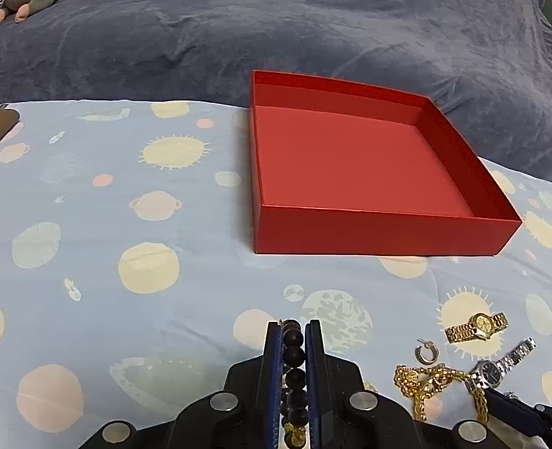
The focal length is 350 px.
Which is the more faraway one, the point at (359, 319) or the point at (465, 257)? Farther: the point at (465, 257)
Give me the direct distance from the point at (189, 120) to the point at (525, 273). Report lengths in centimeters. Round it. Just about 40 centimetres.
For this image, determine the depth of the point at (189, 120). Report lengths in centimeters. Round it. Depth: 38 centimetres.
